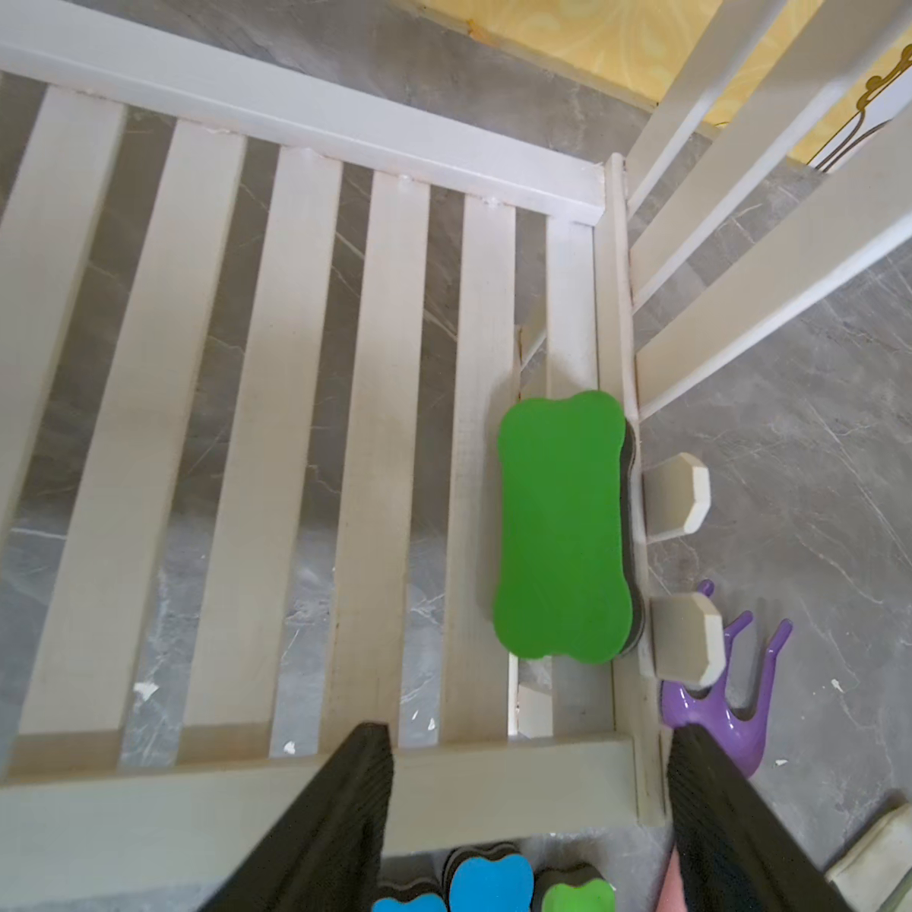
The separation between the fingertips and the green eraser located at (565, 609) measures 5 centimetres.
